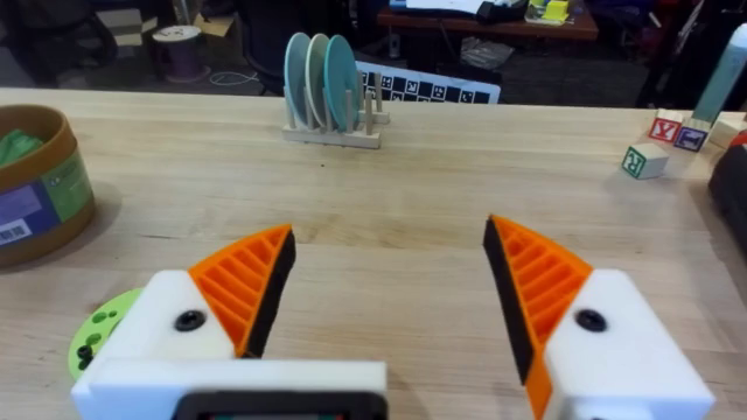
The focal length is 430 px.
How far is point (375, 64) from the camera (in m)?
1.56
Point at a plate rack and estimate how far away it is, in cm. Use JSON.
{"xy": [333, 137], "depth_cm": 54.3}
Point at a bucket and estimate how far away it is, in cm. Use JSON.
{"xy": [42, 181], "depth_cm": 35.9}
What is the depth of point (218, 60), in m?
3.02
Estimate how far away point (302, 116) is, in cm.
53.1
